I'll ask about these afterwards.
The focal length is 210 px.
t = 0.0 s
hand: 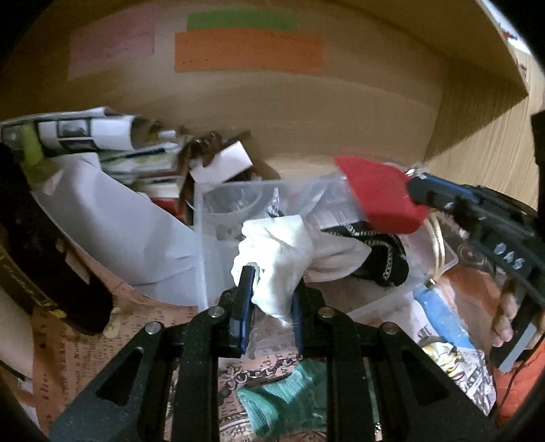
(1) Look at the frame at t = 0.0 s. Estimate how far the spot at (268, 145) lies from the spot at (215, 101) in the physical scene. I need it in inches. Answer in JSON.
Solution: {"answer_in": 4.3}
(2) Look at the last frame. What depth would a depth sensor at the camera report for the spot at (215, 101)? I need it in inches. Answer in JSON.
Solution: {"answer_in": 9.8}
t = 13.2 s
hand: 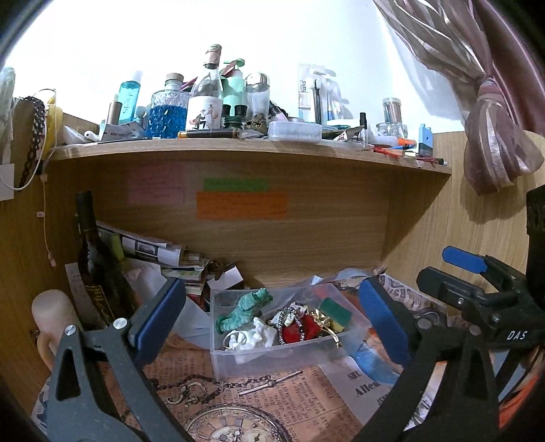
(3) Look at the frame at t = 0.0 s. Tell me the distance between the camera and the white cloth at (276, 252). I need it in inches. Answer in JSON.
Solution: {"answer_in": 4.1}
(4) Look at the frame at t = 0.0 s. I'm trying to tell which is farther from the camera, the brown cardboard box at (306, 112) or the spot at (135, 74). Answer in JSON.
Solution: {"answer": "brown cardboard box at (306, 112)"}
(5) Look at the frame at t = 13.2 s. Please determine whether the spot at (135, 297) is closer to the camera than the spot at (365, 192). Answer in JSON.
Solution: {"answer": true}
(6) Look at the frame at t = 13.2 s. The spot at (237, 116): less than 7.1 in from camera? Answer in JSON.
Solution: {"answer": false}
